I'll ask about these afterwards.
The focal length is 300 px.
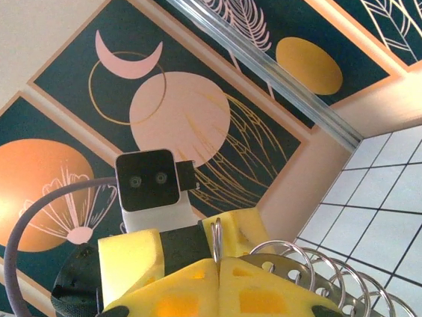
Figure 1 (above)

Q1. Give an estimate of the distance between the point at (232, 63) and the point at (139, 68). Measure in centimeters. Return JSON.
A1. {"value_cm": 24.0}

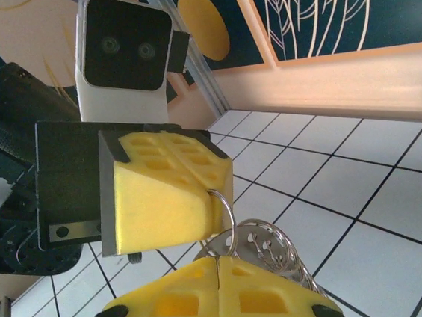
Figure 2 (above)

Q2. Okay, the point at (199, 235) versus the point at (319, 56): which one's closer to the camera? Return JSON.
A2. {"value": "point at (199, 235)"}

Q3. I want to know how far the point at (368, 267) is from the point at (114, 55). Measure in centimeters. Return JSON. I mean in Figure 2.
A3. {"value_cm": 32.5}

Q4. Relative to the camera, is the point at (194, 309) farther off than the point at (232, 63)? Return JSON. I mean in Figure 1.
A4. {"value": false}

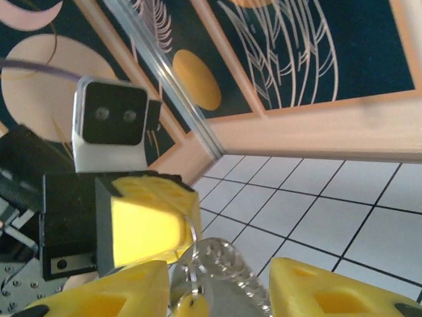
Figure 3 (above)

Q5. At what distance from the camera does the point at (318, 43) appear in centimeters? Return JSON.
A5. {"value_cm": 47.3}

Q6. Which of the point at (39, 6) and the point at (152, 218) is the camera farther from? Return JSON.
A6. {"value": "point at (39, 6)"}

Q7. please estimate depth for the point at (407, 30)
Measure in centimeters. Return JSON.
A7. {"value_cm": 37.4}

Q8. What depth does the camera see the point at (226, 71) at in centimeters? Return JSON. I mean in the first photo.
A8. {"value_cm": 77.5}

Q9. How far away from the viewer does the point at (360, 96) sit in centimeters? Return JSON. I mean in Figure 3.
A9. {"value_cm": 48.0}

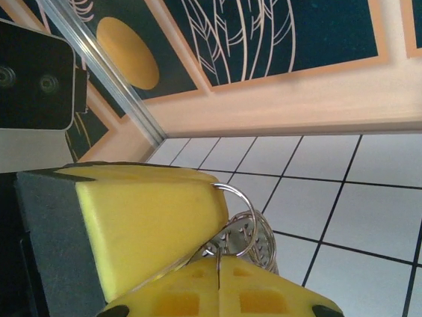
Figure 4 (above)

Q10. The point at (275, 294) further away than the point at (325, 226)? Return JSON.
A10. {"value": false}

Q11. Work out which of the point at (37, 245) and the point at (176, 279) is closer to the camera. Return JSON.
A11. {"value": "point at (176, 279)"}

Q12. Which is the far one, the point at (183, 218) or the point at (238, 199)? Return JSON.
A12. {"value": "point at (238, 199)"}

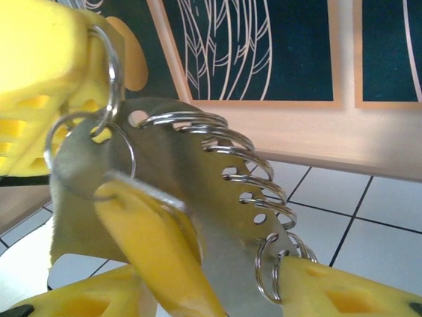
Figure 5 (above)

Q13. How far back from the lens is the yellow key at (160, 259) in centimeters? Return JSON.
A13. {"value_cm": 6.7}

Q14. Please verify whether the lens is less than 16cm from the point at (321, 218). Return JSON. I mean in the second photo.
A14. {"value": false}

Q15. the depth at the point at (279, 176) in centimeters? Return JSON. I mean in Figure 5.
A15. {"value_cm": 52.7}

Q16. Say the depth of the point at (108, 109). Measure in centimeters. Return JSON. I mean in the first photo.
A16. {"value_cm": 72.2}

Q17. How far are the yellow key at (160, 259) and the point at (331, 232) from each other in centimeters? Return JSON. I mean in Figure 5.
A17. {"value_cm": 37.3}

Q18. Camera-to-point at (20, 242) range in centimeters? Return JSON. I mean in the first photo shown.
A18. {"value_cm": 66.3}

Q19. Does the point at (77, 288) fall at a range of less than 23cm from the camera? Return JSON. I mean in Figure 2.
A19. {"value": false}

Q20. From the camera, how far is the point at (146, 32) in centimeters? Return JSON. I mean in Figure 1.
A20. {"value_cm": 75.3}

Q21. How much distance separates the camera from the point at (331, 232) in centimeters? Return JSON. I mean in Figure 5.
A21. {"value_cm": 38.9}

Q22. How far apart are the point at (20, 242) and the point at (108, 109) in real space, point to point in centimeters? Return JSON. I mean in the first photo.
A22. {"value_cm": 36.4}

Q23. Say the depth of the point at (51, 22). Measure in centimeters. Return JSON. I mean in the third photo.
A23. {"value_cm": 69.7}

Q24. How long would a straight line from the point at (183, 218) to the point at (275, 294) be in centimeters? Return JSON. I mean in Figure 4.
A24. {"value_cm": 3.1}

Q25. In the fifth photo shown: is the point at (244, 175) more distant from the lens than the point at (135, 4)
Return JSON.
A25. {"value": false}

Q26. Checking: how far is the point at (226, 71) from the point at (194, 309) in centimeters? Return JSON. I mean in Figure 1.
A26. {"value_cm": 75.8}

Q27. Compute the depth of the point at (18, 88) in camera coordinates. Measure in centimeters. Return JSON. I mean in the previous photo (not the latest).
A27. {"value_cm": 12.0}

